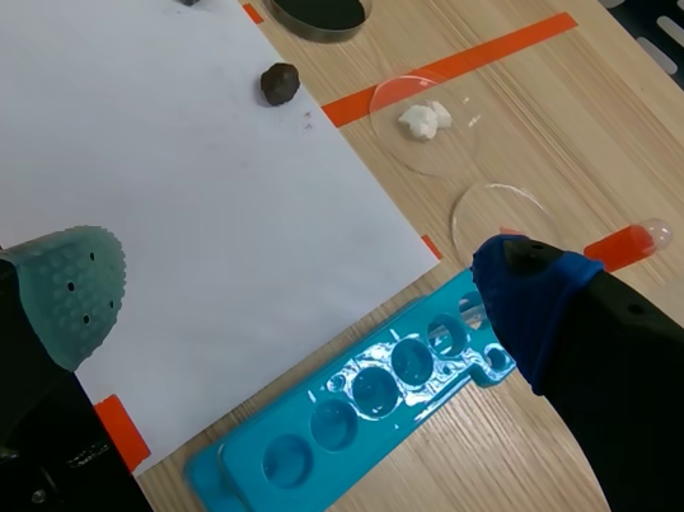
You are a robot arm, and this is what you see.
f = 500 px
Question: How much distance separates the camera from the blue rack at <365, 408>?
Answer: 20.6 centimeters

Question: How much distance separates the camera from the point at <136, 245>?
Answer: 27.4 centimeters

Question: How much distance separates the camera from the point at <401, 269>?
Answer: 32.2 centimeters

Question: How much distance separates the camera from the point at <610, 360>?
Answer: 8.1 centimeters

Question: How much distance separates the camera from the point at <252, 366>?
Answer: 26.9 centimeters

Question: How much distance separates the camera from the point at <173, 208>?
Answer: 28.8 centimeters

